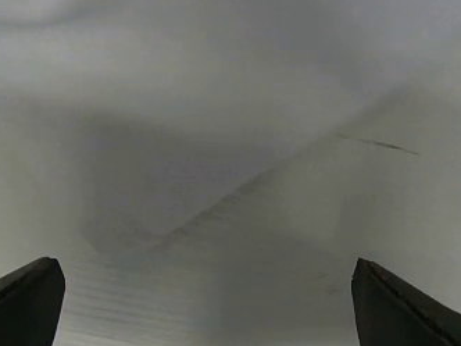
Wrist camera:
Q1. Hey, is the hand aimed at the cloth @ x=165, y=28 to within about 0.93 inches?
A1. No

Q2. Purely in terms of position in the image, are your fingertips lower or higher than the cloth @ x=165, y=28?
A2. The fingertips are lower in the image.

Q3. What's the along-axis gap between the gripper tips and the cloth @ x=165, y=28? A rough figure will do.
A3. About 4 centimeters, forward only.

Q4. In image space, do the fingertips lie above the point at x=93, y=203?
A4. No.

